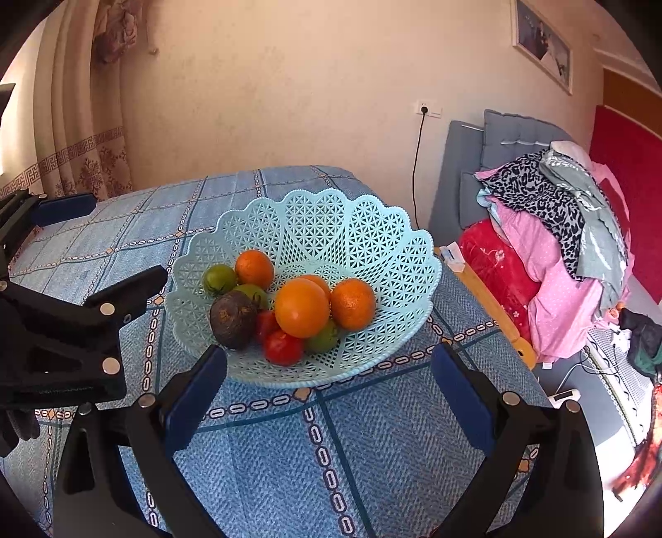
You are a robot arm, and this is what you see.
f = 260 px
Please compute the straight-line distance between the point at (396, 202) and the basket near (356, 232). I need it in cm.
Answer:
129.5
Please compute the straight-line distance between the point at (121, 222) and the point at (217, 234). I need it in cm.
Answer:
28.1
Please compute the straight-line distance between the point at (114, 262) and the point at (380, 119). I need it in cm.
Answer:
127.0
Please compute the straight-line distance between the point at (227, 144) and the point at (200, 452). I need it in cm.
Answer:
119.4
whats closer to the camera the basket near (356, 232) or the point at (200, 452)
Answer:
point at (200, 452)
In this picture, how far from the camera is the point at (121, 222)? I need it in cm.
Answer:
33.8
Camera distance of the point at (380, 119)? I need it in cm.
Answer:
110.4
